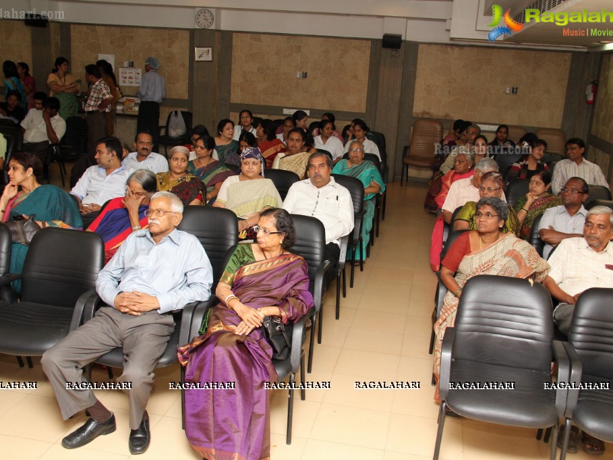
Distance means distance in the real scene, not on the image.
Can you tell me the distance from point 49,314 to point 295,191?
2093 millimetres

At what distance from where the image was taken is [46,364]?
9.42ft

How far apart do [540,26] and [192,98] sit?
5.78m

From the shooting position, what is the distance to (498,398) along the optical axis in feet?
8.95

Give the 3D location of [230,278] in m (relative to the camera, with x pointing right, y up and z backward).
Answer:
(-0.40, -0.26, -3.28)

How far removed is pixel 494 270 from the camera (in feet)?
11.6

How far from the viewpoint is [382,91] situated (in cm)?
969

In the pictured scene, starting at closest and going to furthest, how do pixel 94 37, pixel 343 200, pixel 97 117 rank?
pixel 343 200
pixel 97 117
pixel 94 37

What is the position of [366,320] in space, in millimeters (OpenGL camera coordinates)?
(438, -663, -4561)

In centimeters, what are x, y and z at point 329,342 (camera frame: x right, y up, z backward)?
(15, -75, -416)

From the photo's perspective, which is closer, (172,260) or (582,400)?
(582,400)

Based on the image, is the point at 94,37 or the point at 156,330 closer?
the point at 156,330

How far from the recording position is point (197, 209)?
3846 millimetres

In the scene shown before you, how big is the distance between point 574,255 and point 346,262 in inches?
94.0

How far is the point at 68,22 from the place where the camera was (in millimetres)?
10354

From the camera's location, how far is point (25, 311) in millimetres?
3285

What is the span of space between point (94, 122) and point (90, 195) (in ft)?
13.2

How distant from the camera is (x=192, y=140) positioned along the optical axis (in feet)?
18.3

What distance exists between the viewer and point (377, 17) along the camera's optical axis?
9592mm

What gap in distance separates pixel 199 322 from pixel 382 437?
3.57ft

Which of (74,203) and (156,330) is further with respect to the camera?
(74,203)

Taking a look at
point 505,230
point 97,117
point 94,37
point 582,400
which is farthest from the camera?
point 94,37

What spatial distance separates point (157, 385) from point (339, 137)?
5349mm
